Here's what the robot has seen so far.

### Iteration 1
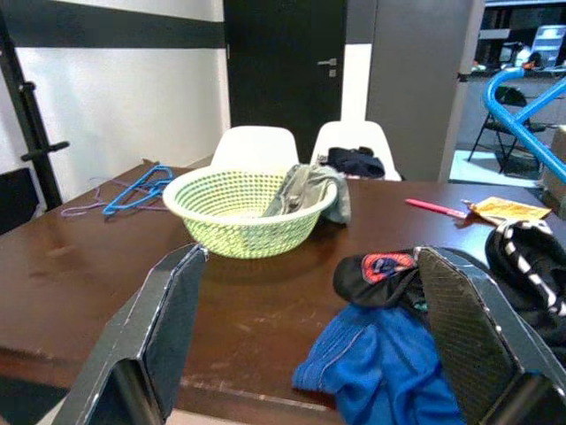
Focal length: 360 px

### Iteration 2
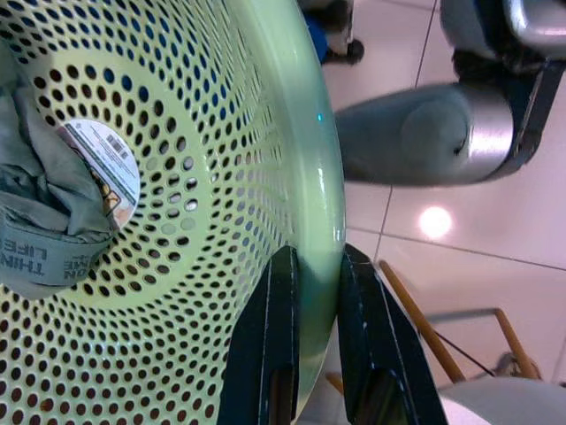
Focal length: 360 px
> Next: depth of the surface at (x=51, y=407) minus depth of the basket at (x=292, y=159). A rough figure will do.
10 centimeters
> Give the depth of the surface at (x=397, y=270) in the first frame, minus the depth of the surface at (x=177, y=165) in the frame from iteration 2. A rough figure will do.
18 centimeters
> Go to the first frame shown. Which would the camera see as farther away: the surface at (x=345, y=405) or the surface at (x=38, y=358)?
the surface at (x=38, y=358)
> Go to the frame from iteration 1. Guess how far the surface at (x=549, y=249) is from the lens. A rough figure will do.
38 centimeters
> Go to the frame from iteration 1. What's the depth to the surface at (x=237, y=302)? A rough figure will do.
49 centimeters
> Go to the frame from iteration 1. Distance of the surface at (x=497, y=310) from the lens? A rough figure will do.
8 centimeters
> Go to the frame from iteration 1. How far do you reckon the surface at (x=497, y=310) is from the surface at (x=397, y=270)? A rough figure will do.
31 centimeters
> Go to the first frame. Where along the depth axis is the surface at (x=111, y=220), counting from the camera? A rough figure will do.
73 centimeters
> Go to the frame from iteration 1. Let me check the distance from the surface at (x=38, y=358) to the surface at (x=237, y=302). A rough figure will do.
23 centimeters
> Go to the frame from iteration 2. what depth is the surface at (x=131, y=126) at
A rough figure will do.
20 centimeters
